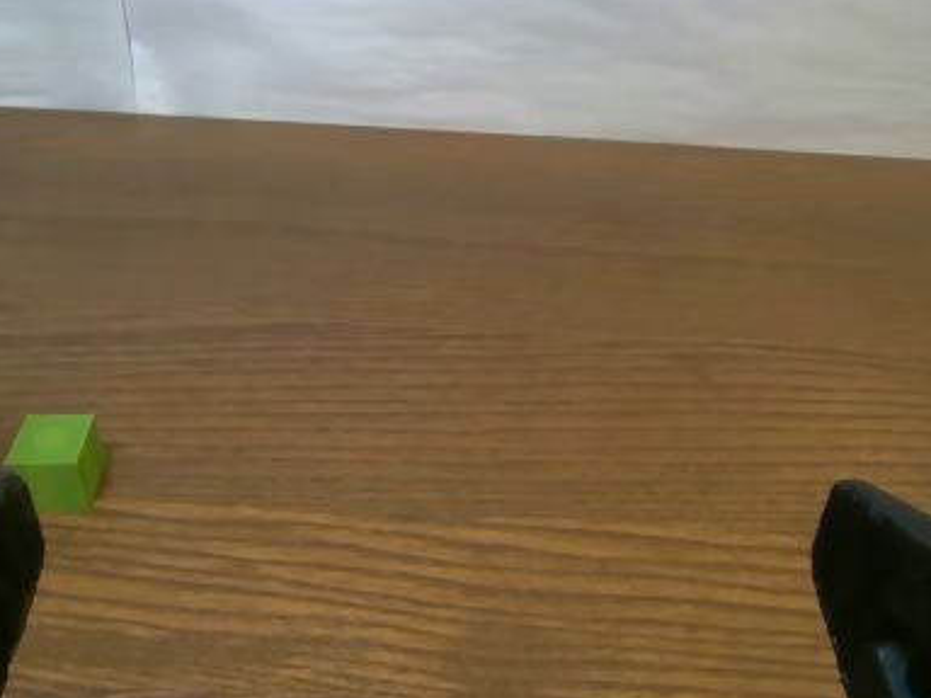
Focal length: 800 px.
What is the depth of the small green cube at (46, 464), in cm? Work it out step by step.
Actual span ≈ 3.6 cm
Edge pixels: (6, 464), (105, 464)
Span in the image = 105 - 6 = 99 px
Depth = focal length × actual span / span in the image = 800 × 3.6 / 99 = 29.1 cm
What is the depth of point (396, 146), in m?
0.605
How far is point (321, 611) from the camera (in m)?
0.273
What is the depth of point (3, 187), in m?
0.522
